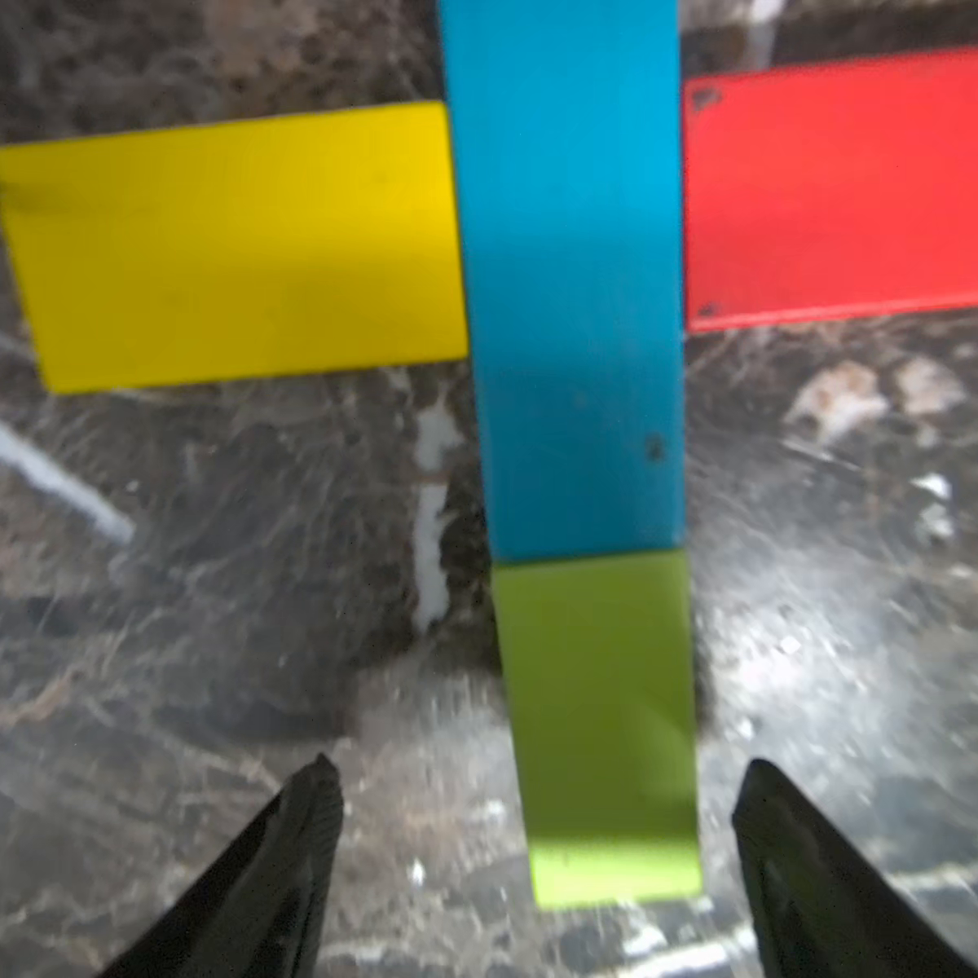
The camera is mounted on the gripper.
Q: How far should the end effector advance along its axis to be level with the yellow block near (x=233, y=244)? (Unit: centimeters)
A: 1.6 cm
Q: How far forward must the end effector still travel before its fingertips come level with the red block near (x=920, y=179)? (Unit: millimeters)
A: 17 mm
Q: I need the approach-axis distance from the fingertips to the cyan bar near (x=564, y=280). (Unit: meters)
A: 0.014 m
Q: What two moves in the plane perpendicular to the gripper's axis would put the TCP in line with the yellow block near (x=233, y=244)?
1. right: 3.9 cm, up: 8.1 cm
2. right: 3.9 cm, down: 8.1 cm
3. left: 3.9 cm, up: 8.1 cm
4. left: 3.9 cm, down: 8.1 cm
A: 3
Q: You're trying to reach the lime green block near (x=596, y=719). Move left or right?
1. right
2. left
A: 1
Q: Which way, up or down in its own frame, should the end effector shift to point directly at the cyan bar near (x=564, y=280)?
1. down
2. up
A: 2
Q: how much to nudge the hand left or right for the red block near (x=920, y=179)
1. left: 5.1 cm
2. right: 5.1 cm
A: 2
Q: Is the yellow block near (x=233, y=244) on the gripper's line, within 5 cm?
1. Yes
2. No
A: 2
